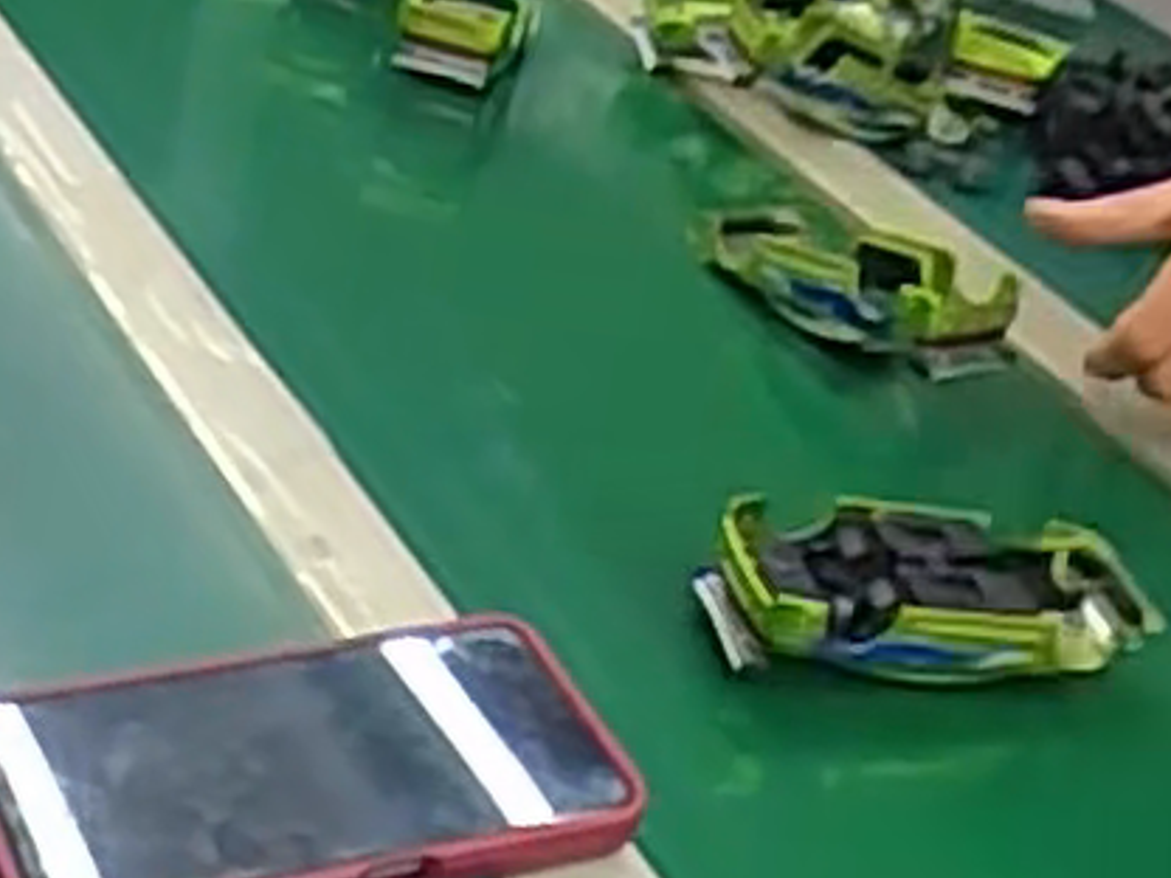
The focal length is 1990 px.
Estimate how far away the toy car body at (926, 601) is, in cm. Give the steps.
Opposite edges: (690, 583), (1164, 621)
Physical span ≈ 14.4 cm
Apparent span = √((1164 − 690)² + (621 − 583)²) = 476 px
Depth = focal length × physical span / apparent span = 1990 × 14.4 / 476 = 60.2 cm
